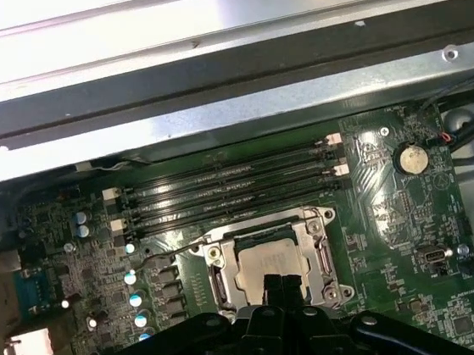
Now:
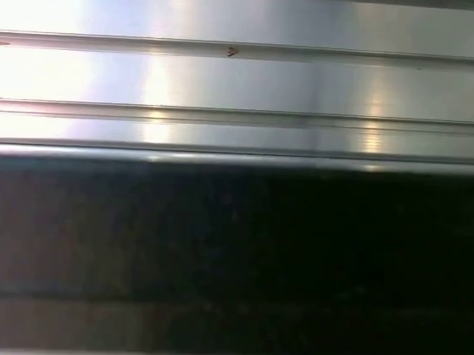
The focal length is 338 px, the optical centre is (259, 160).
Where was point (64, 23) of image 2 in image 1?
[69, 56]
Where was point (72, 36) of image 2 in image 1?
[78, 65]
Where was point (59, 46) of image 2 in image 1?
[71, 74]
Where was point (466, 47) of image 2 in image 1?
out of view
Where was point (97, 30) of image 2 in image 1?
[96, 55]
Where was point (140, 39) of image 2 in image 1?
[129, 52]
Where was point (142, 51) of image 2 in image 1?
[133, 60]
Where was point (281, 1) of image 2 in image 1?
out of view
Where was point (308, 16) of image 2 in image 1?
out of view
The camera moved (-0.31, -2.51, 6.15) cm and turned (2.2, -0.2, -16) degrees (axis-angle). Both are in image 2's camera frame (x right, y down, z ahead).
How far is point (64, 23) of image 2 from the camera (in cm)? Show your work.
Match in image 1: (69, 56)
Lens distortion: small
Without the rotation = (69, 56) rotated by (-2.2, 0.2, 16) degrees = (107, 23)
Disparity in x = 107 − 64 = 43 px
Pixels from centre = 107 − 259 = -152 px
Depth = (focal length × move right − pixels from centre × move ahead) / disparity = (338 × (-0.31) − (-152) × 6.15) / 43 = (-104.78 − (-934.8)) / 43 = 830.02 / 43 = 19.3 cm
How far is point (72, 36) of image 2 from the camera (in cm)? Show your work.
Match in image 1: (78, 65)
Lens distortion: small
Without the rotation = (78, 65) rotated by (-2.2, 0.2, 16) degrees = (113, 34)
Disparity in x = 113 − 72 = 41 px
Pixels from centre = 113 − 259 = -146 px
Depth = (focal length × move right − pixels from centre × move ahead) / disparity = (338 × (-0.31) − (-146) × 6.15) / 41 = (-104.78 − (-897.9)) / 41 = 793.12 / 41 = 19.3 cm
